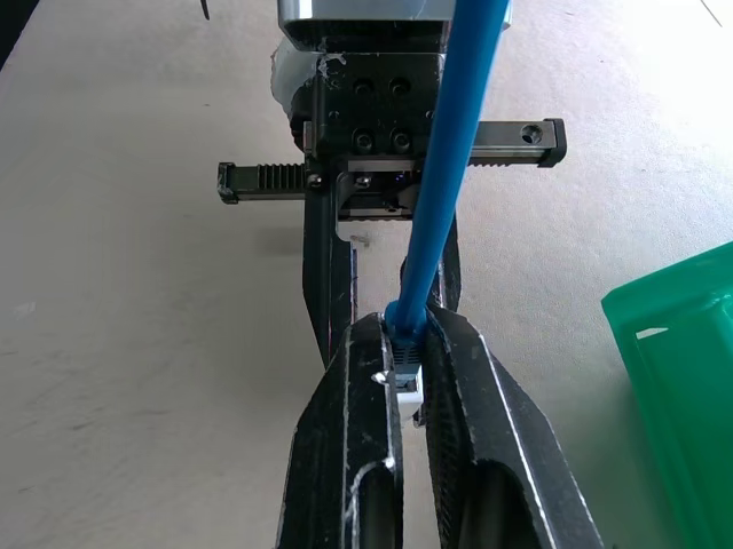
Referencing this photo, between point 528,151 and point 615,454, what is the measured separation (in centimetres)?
10.0

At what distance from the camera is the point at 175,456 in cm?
14.5

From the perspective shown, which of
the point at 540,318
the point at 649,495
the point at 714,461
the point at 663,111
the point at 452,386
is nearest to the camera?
the point at 452,386

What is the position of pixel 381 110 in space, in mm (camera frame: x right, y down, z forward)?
(6, -43, 117)

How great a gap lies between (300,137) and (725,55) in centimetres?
24.0

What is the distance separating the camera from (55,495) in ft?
0.46

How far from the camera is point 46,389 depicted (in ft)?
0.51

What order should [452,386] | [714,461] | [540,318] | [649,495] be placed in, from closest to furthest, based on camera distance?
[452,386]
[714,461]
[649,495]
[540,318]

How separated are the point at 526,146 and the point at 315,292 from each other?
76 millimetres

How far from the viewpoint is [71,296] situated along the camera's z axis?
172 millimetres

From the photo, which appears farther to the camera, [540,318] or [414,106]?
[540,318]

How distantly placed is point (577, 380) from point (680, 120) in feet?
0.48

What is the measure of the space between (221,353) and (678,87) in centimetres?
25.0

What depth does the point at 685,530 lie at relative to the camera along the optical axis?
0.387 ft

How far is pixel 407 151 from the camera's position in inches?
4.65

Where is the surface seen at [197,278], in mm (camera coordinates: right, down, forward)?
(-63, 2, 175)

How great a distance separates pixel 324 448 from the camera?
2.43 inches

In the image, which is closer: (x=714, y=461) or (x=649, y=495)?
(x=714, y=461)

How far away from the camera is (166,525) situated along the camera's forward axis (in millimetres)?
136

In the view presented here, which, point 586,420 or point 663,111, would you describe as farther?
point 663,111

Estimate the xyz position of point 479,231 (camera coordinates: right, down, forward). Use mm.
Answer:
(49, -18, 185)

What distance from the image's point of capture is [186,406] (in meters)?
0.15

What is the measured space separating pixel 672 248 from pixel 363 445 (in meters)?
0.18
